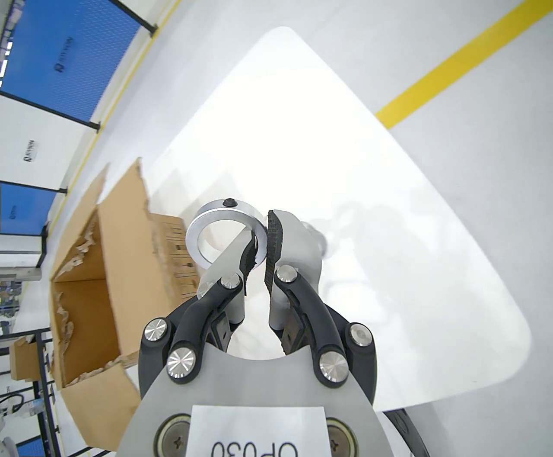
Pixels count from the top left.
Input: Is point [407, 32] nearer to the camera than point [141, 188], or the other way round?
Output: point [141, 188]
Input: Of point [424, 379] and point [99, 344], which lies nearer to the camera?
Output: point [424, 379]
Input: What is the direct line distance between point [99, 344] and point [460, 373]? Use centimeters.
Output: 64.2 cm
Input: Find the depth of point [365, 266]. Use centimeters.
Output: 24.9 cm
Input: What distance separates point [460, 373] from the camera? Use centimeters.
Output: 18.5 cm
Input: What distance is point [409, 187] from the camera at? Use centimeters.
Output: 23.3 cm
